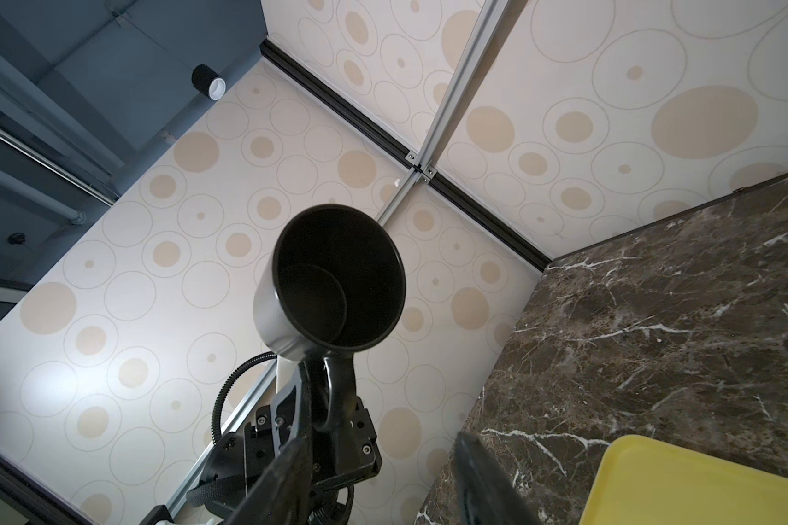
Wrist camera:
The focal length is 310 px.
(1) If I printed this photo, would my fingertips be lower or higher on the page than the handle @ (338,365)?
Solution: lower
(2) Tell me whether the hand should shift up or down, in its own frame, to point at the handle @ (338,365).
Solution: down
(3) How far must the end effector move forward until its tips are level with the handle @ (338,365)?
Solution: 0.078 meters
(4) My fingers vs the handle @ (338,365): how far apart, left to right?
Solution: 0.024 meters left
